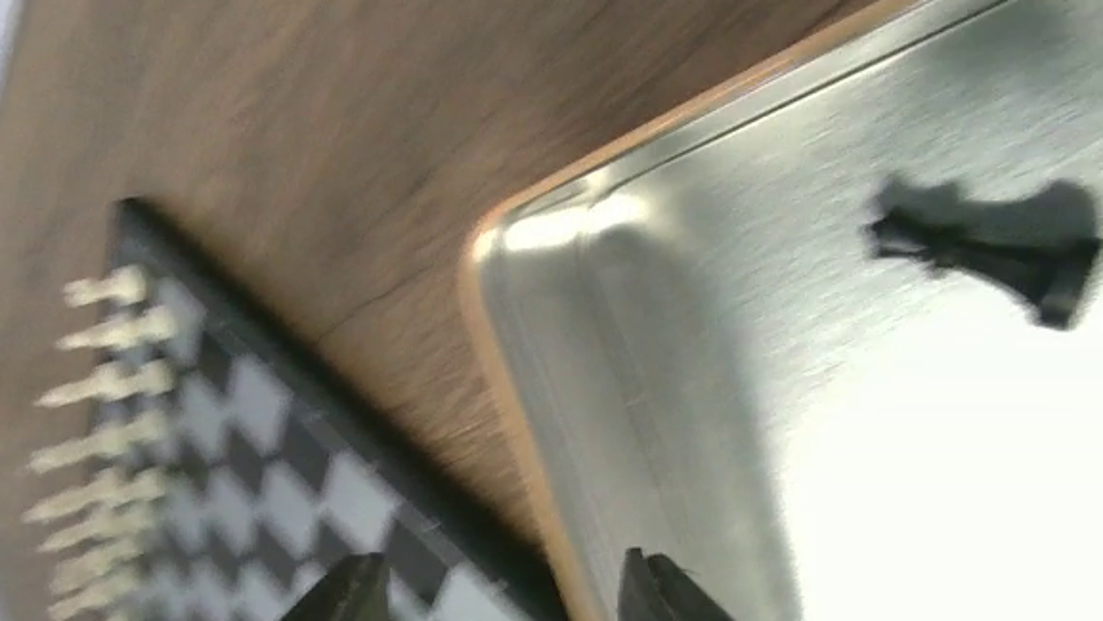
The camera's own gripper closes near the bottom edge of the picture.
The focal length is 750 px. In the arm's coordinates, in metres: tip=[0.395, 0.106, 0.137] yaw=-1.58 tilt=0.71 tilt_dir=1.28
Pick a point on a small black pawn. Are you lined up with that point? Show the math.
Small black pawn: at (1050, 274)
Where the gripper would land if lowered vertically: (806, 377)
Gap right in the picture: about 0.045 m
Gap up in the picture: about 0.030 m
Picture right, in the arm's axes = (cos(yaw), sin(yaw)) = (cos(-1.58), sin(-1.58)) = (-0.009, -1.000)
Picture up, in the arm's axes = (-sin(yaw), cos(yaw)) = (1.000, -0.009)
Move = gap right * picture right + gap up * picture up = 0.045 * (-0.009, -1.000) + 0.030 * (1.000, -0.009) = (0.030, -0.045) m
Goal = tip + move = (0.395, 0.106) + (0.030, -0.045) = (0.425, 0.061) m
Length of the move = sqrt(0.030^2 + (-0.045)^2) = 0.054 m
Lined up (within 0.02 m)? 0.054 >= 0.02, so no
